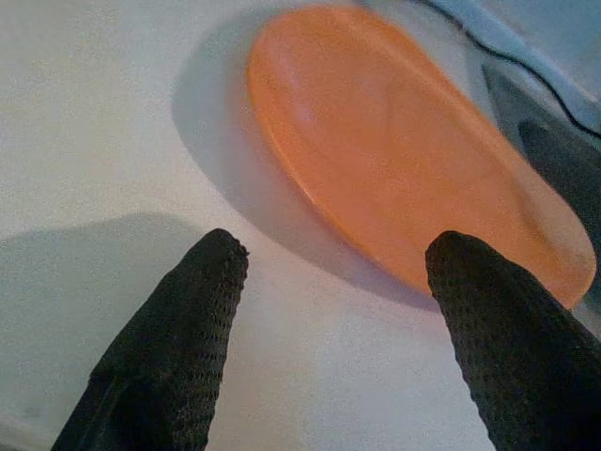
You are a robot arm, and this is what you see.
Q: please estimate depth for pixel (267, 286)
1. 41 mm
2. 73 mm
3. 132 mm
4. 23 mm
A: 3
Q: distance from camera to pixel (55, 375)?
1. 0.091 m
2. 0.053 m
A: 1
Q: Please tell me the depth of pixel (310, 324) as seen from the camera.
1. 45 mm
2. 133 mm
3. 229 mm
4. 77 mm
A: 2
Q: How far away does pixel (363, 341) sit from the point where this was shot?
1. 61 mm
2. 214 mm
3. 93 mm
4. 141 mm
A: 4
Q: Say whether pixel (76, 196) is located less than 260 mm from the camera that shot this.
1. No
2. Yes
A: 2
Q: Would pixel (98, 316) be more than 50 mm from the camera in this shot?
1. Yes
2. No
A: 1
